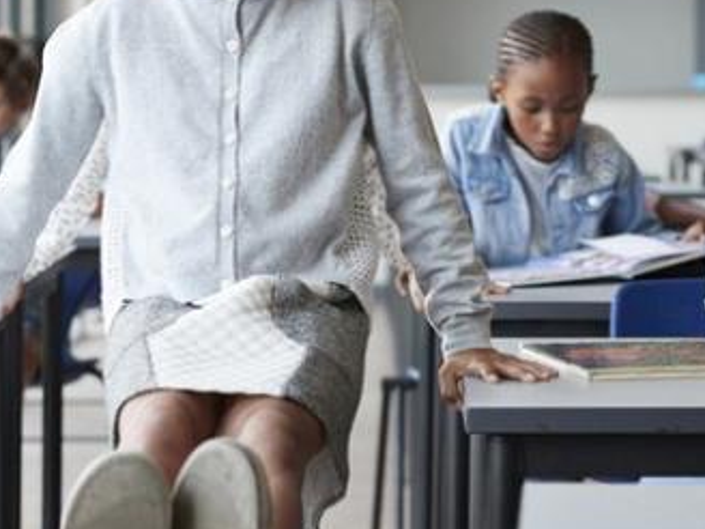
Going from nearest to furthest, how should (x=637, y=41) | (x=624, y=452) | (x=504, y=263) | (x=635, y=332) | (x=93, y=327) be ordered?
(x=624, y=452) → (x=635, y=332) → (x=504, y=263) → (x=93, y=327) → (x=637, y=41)

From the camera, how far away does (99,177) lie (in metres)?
2.79

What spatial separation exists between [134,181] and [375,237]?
271mm

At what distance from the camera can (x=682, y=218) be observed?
187 inches

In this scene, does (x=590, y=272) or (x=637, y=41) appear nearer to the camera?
(x=590, y=272)

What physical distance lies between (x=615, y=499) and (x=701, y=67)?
11.8 metres

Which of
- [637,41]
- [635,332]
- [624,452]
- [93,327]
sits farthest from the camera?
[637,41]

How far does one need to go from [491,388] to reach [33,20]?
1022cm

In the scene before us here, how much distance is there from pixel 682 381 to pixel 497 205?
6.02 feet

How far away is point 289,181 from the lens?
2676 mm

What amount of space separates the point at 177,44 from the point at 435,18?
10.6 meters

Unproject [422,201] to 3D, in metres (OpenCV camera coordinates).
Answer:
(0.08, -0.07, 2.73)

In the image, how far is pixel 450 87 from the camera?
13.1 m

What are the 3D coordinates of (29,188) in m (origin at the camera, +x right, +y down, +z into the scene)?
(-0.36, -0.08, 2.74)

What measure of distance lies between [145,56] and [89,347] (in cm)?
609

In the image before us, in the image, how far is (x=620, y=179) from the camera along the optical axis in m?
4.46

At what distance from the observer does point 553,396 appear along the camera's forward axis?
93.7 inches

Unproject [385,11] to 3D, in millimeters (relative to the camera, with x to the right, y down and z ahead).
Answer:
(37, -279, 2749)

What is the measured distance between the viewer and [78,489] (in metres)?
2.05

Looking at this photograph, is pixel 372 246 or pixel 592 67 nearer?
pixel 372 246

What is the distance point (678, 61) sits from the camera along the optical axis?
13.4m

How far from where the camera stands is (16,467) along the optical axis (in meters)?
3.60

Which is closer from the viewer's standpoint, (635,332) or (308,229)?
(308,229)
